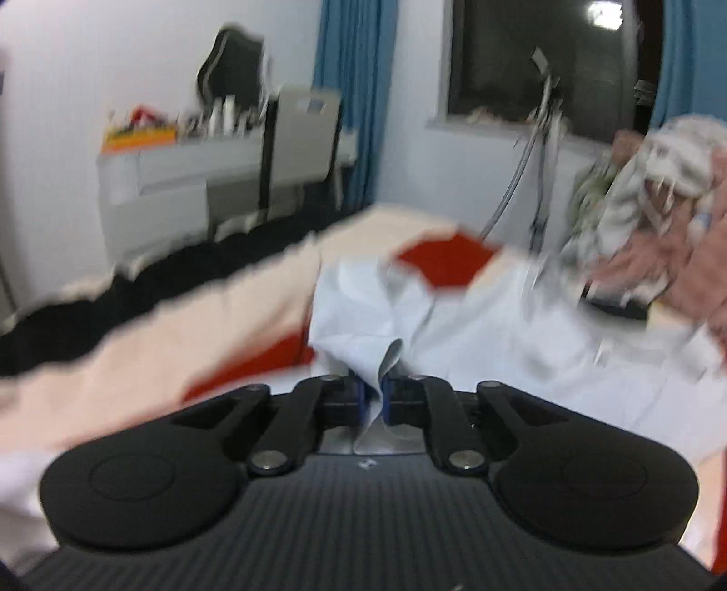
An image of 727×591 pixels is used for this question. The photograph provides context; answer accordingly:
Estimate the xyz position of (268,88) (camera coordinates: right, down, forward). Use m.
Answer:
(-0.629, -1.208, 1.788)

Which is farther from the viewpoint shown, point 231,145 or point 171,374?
point 231,145

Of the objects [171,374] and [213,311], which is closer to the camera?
[171,374]

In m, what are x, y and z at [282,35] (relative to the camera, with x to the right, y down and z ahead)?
(-0.546, -1.560, 1.662)

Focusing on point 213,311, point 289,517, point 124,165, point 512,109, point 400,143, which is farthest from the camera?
point 400,143

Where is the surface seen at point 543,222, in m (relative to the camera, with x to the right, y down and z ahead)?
(0.681, -0.236, 1.185)

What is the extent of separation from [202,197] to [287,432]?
4.277 ft

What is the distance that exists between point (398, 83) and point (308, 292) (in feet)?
6.222

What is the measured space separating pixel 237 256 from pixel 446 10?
6.171ft

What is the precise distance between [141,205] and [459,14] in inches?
72.12

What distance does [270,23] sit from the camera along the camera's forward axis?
5.013ft

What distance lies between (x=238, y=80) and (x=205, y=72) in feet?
0.744

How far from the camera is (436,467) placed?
0.058 meters

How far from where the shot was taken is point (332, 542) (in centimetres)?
4.0

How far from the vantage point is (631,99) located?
3.341 ft

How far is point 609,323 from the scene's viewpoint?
0.278m

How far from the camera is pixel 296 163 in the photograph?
4.382 feet

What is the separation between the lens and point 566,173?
117.1cm

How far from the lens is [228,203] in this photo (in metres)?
1.323

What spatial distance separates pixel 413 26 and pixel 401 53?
198 millimetres

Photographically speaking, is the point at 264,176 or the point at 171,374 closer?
the point at 171,374

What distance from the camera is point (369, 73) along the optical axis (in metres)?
1.793

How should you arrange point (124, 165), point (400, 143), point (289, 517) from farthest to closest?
point (400, 143), point (124, 165), point (289, 517)
